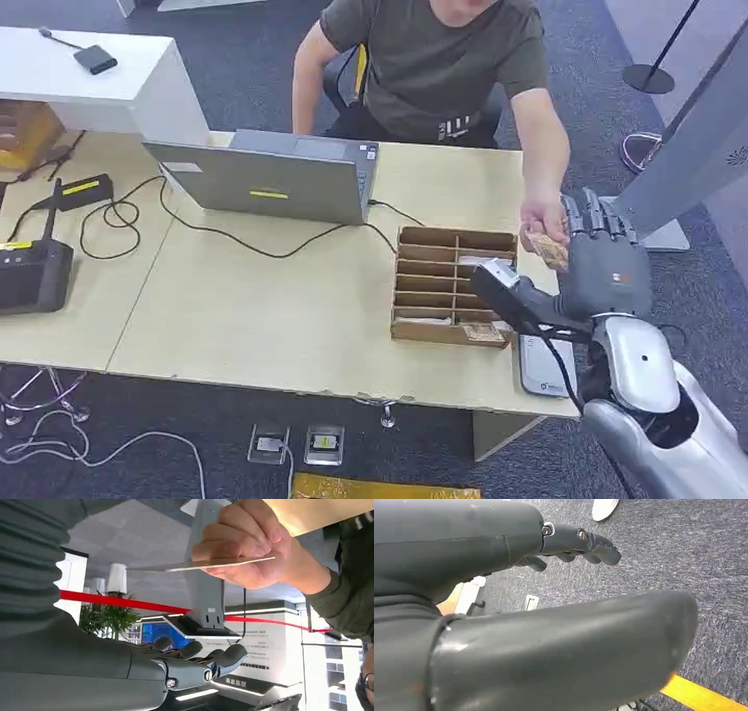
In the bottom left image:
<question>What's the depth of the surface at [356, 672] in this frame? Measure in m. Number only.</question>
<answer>4.474</answer>
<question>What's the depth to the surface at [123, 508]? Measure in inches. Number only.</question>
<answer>62.9</answer>
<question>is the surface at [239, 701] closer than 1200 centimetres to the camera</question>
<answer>Yes</answer>
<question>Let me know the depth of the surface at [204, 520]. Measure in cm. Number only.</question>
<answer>133.7</answer>
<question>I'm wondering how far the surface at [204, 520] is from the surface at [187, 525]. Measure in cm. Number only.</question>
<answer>50.7</answer>
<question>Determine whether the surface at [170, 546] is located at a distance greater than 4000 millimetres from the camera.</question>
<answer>No</answer>
